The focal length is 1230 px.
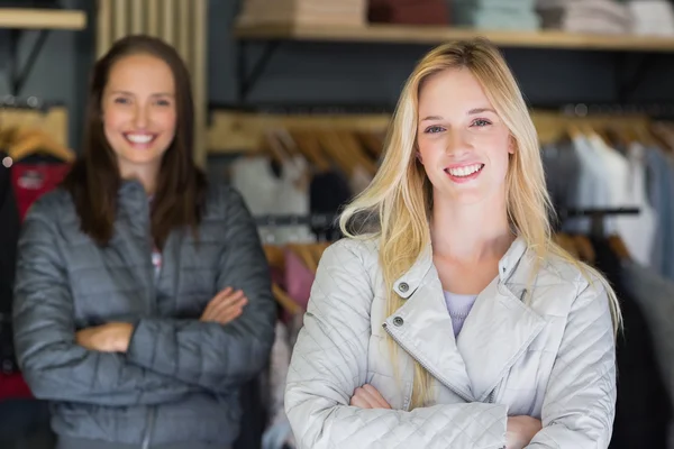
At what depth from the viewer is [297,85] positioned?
5.27 m

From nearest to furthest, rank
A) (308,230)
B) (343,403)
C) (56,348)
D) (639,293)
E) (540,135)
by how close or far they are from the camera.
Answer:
1. (343,403)
2. (56,348)
3. (639,293)
4. (308,230)
5. (540,135)

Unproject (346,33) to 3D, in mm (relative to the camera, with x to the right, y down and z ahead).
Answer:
(36, -726, 4648)

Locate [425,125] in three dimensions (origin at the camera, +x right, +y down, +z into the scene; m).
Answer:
(0.18, -0.20, 2.44)

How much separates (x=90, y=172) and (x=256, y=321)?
0.59 m

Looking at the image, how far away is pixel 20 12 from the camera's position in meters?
4.08

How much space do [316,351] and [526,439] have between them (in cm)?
43

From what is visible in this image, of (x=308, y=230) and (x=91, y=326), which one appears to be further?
(x=308, y=230)

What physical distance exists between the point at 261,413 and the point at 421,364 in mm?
1348

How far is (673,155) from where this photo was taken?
510 centimetres

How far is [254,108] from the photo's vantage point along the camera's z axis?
4.89m

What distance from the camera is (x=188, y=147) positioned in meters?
3.25

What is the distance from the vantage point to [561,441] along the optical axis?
2.19 metres

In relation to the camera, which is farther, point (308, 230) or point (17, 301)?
point (308, 230)

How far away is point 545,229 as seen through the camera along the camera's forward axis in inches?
99.9

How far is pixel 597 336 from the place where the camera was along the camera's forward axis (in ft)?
7.62

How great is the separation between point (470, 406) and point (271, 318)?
976mm

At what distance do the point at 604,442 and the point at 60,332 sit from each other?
4.34ft

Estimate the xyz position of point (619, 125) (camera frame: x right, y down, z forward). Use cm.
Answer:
(125, -44, 541)

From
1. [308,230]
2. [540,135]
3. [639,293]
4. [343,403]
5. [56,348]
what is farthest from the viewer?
[540,135]

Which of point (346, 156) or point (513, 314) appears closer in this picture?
point (513, 314)

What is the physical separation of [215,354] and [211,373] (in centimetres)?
5

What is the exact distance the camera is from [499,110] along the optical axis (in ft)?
7.84
